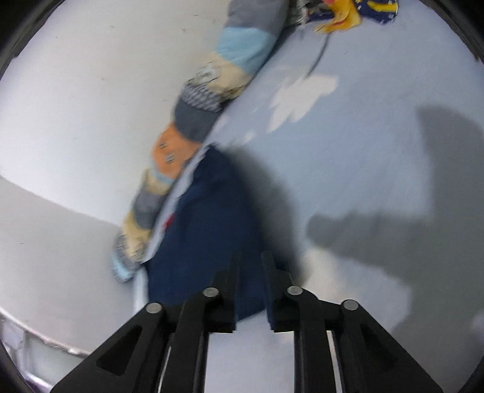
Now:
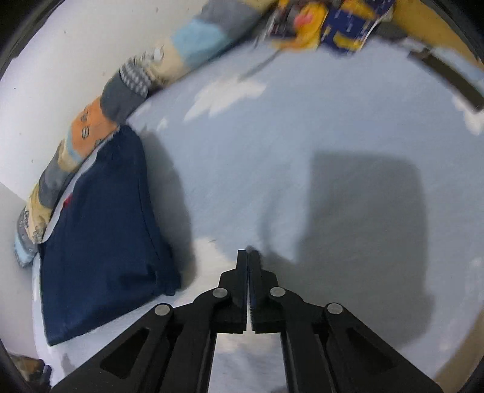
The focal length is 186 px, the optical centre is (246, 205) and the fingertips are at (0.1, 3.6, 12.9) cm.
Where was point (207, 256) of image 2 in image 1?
[322, 263]
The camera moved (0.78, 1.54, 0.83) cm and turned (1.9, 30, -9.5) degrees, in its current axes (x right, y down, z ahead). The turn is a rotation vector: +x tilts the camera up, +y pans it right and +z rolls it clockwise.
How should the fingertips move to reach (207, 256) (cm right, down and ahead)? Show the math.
Match in image 1: (322, 263)
Lens distortion: too large to triangulate
Estimated depth: about 13.5 cm
Right of the camera: about -2.9 cm
Down from the camera: about 3.9 cm
Offset = (right, down, depth) - fingertips = (-2.9, 3.9, 13.5) - (0.1, 3.6, 12.9) = (-3.0, 0.3, 0.6) cm
Would the fingertips close on that exact spot? maybe
